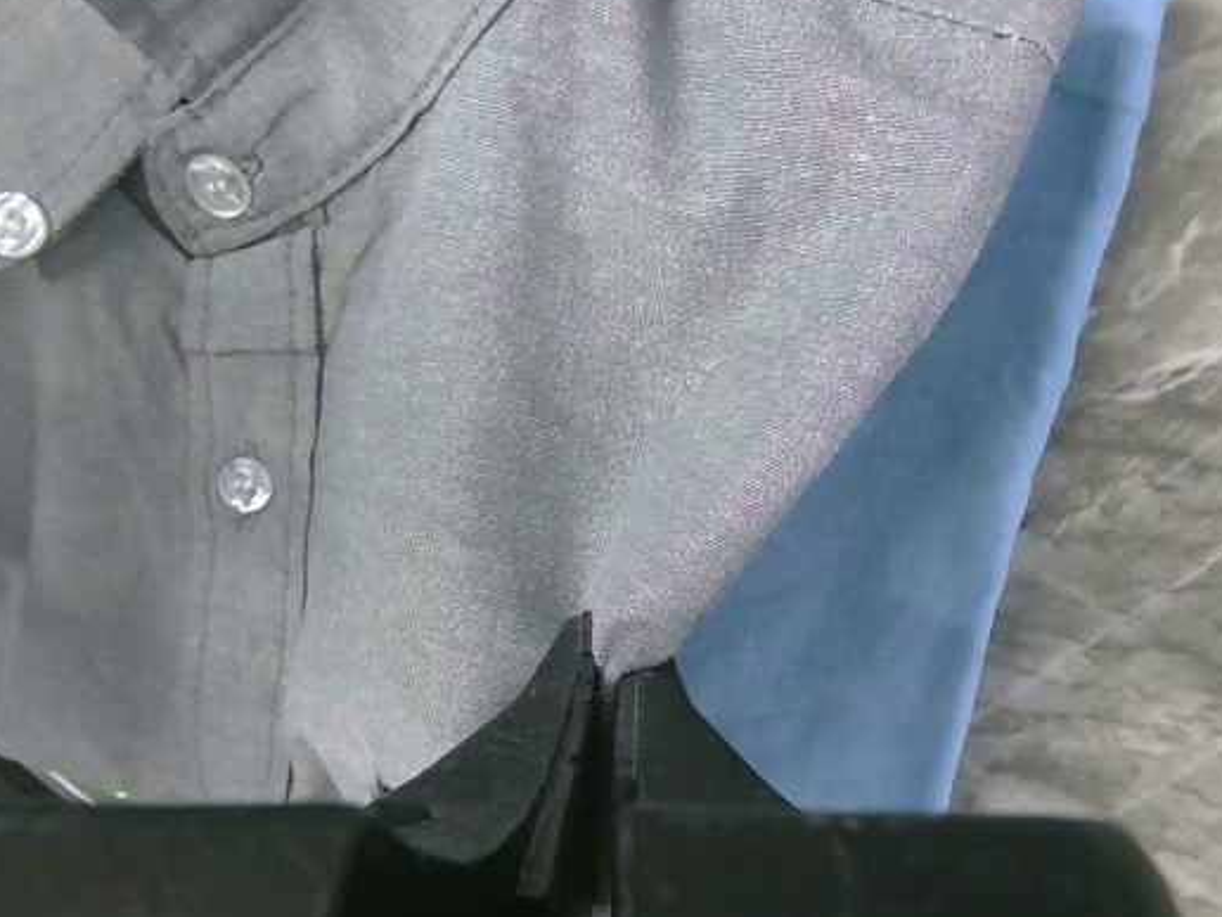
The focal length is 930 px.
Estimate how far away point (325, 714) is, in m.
0.175
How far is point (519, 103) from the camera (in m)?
0.148
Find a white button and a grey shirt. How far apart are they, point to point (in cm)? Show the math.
White button: at (10, 223), depth ≈ 17.0 cm
Grey shirt: at (354, 321), depth ≈ 17.2 cm
Gap in the image plane ≈ 6.6 cm
Depth gap = 17.2 - 17.0 = 0.2 cm
Distance = √(gap in the image plane² + depth gap²) = √(6.6² + 0.2²) = 6.6 cm
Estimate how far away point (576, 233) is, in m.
0.146
